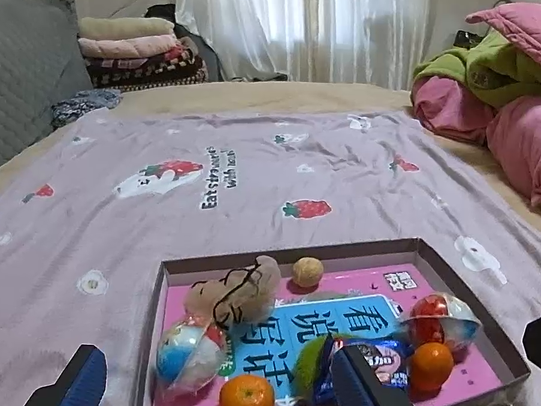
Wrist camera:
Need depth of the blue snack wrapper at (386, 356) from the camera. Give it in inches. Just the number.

9.2

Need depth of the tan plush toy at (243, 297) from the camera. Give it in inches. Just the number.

11.6

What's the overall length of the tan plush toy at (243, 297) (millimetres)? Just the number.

82

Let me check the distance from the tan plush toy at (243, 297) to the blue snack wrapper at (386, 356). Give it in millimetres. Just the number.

120

